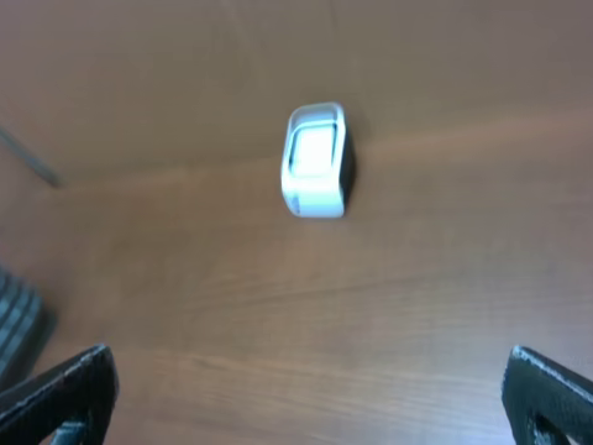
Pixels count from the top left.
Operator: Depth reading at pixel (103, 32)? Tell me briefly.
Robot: The z-distance from the camera to pixel (103, 32) is 63.4 centimetres.
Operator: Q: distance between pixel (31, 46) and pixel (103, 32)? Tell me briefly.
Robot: Pixel (31, 46) and pixel (103, 32) sit about 16.5 centimetres from each other.
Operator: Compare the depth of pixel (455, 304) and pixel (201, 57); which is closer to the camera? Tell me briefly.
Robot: Of the two, pixel (455, 304) and pixel (201, 57), the one nearest the camera is pixel (455, 304).
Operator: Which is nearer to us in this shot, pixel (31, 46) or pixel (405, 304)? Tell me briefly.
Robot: Checking pixel (31, 46) against pixel (405, 304), the one with less depth is pixel (405, 304).
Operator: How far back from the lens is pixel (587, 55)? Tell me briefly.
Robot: The depth of pixel (587, 55) is 47.6 centimetres.
